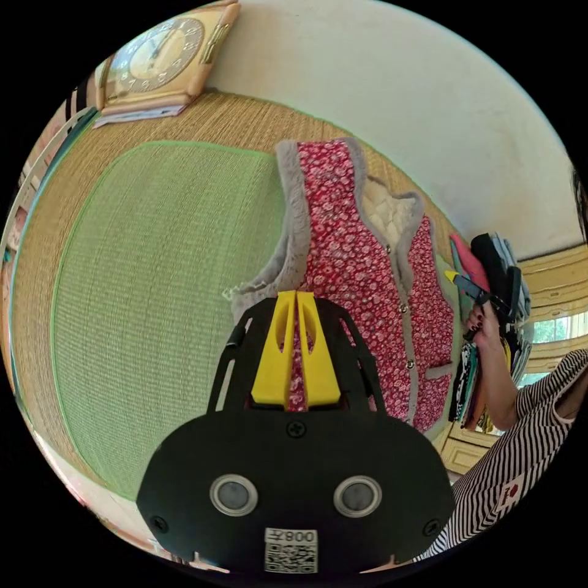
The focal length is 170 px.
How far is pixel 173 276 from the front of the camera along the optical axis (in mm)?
172

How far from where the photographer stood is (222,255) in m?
0.194

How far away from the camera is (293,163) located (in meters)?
0.198

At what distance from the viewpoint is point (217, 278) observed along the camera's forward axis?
19.1 centimetres

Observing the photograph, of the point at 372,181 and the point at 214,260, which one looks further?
the point at 372,181

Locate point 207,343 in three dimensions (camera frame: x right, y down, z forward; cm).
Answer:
(-10.3, 5.0, 18.0)

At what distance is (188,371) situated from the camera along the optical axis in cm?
16.8

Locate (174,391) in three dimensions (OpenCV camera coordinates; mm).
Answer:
(-145, 108, 157)

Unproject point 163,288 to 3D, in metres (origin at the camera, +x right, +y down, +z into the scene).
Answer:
(-0.157, -0.014, 0.167)

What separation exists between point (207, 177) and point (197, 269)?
0.140m

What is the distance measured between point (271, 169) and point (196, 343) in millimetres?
271

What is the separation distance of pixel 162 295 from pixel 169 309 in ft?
0.060

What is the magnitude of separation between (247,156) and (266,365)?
301 millimetres

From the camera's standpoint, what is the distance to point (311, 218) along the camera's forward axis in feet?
0.705

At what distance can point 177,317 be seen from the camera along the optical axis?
0.558 feet

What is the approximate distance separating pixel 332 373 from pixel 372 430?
3.0 cm

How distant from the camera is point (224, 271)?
19.4cm

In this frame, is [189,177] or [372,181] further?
[372,181]

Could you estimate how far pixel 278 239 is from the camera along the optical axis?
0.221 m

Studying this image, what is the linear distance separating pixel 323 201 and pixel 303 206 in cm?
3.5
